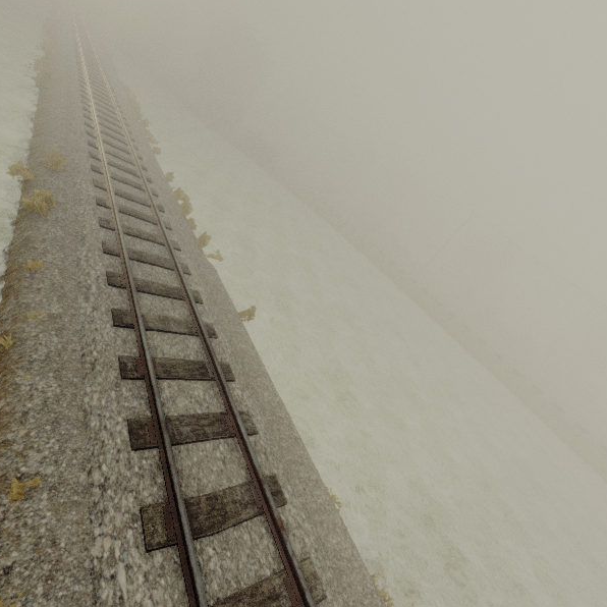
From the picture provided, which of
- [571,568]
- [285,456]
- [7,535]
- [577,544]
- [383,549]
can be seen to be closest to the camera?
[7,535]

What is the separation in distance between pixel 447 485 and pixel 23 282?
13.9 m

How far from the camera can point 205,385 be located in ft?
23.0

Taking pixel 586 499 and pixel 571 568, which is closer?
pixel 571 568

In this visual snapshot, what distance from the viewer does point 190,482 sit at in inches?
206

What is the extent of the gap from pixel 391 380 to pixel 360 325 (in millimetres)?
4557

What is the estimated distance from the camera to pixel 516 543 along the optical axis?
1135cm

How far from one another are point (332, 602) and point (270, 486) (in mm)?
1877

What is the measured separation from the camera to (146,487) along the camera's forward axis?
4.78m

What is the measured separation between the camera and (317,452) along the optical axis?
929 cm

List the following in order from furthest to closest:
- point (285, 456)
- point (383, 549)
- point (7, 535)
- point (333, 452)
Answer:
point (333, 452)
point (383, 549)
point (285, 456)
point (7, 535)

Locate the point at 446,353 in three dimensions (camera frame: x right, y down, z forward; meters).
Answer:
(11.51, 4.03, 26.57)

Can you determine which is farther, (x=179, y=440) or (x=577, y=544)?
(x=577, y=544)

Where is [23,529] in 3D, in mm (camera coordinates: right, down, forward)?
(-3315, 2671, 3827)

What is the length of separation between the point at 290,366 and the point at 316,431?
108 inches

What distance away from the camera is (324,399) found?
11.6 metres

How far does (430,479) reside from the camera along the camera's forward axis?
11480 millimetres

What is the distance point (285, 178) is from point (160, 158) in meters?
30.6

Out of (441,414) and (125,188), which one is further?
(441,414)

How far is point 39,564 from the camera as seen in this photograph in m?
3.66
